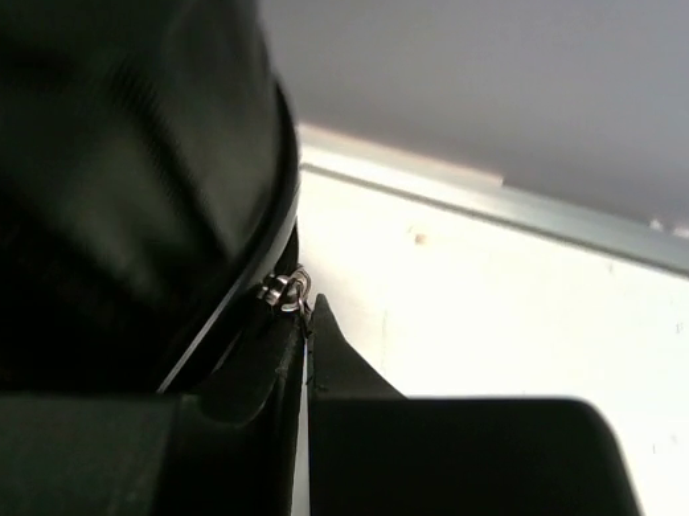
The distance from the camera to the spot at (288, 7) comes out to 0.244 metres.
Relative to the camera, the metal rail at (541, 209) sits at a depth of 0.289 metres.
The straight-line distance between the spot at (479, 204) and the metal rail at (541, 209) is 0.036 metres.
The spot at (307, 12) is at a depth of 0.244 metres.
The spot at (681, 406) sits 0.237 metres from the camera.
